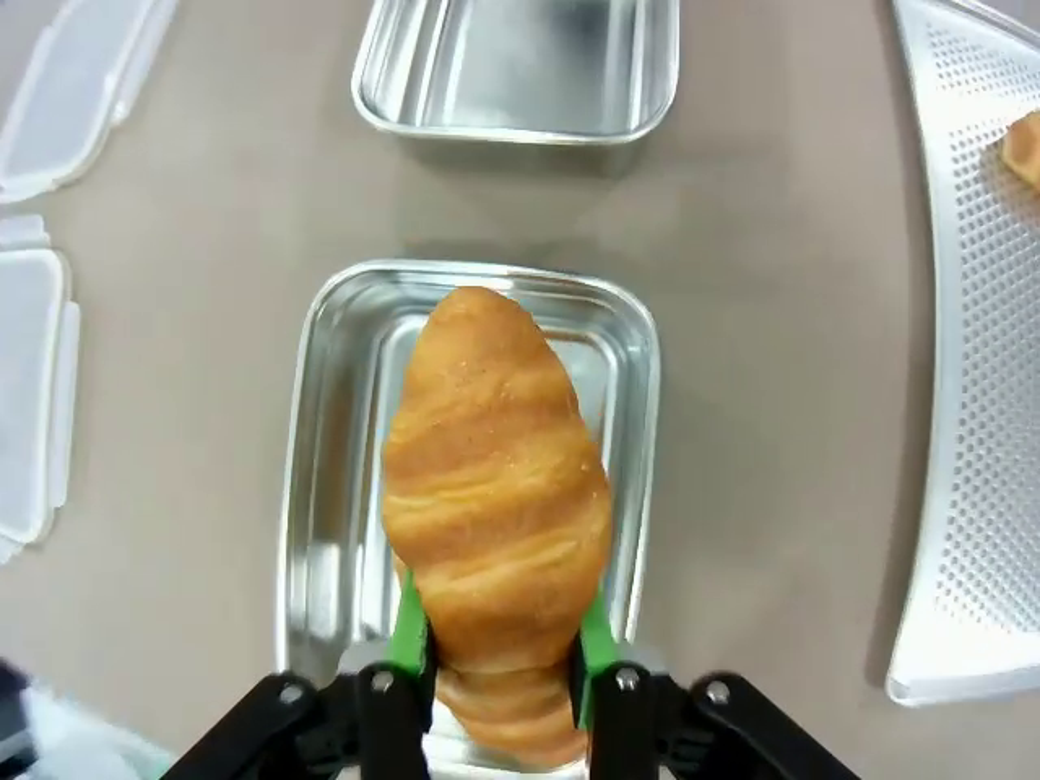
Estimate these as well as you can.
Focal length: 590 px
1. Would you say the bread is wider than 7.5 centimeters? Yes or no?
no
